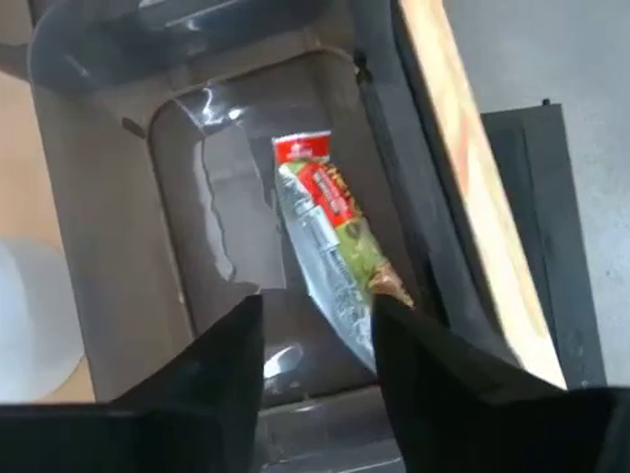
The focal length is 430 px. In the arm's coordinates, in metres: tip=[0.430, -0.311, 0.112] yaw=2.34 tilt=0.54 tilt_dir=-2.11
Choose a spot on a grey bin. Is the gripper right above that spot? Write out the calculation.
Grey bin: at (231, 197)
Spot straight below the gripper: (325, 308)
Error right in the picture: about -0.050 m
Error up in the picture: about 0.059 m
Picture right, in the arm's axes = (cos(yaw), sin(yaw)) = (cos(2.34), sin(2.34)) = (-0.696, 0.718)
Picture up, in the arm's axes = (-sin(yaw), cos(yaw)) = (-0.718, -0.696)
Move = error right * picture right + error up * picture up = -0.050 * (-0.696, 0.718) + 0.059 * (-0.718, -0.696) = (-0.008, -0.077) m
Goal = tip + move = (0.430, -0.311) + (-0.008, -0.077) = (0.422, -0.388) m
Distance to move = sqrt((-0.008)^2 + (-0.077)^2) = 0.077 m
Lined up (within 0.02 m)? 0.077 >= 0.02, so no
